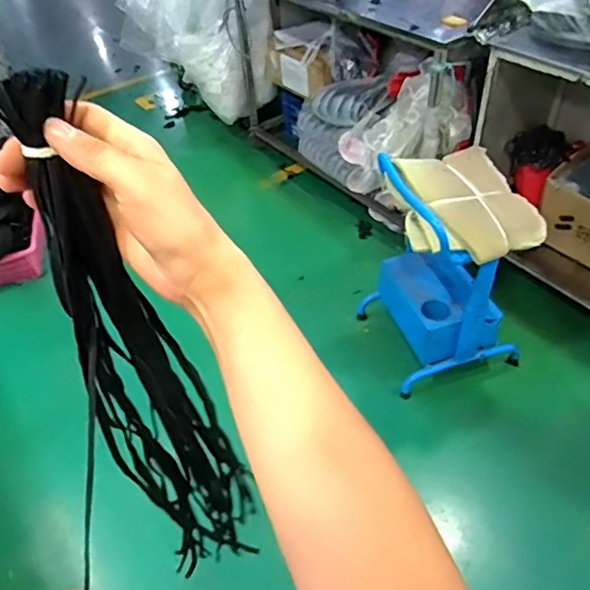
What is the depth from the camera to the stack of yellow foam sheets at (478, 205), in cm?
140.5
